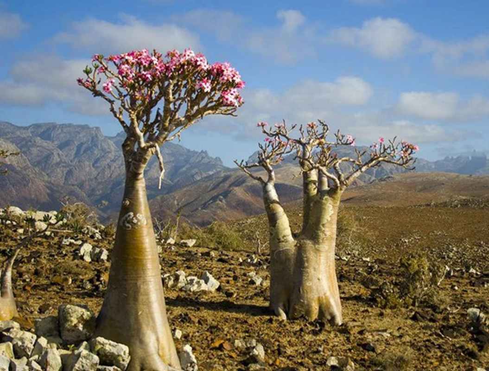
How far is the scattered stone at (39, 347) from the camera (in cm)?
513.7
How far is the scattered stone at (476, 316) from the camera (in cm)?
870.3
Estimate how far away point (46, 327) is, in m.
5.879
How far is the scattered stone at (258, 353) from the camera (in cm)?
644.3
